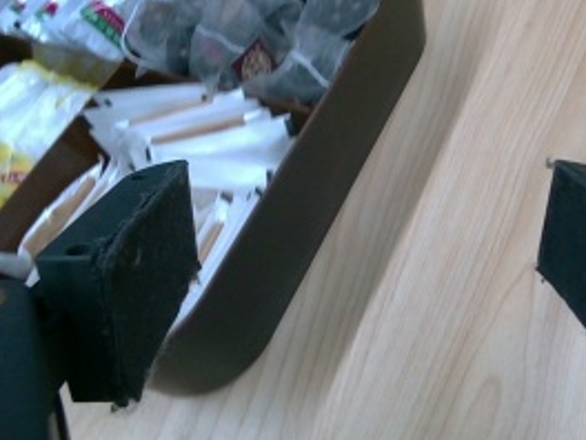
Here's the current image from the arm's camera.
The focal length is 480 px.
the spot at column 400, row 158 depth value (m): 0.234
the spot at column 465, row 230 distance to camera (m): 0.209
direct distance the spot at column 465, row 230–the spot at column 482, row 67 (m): 0.095
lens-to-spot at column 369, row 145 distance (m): 0.237
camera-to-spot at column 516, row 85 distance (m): 0.233
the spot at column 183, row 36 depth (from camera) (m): 0.231
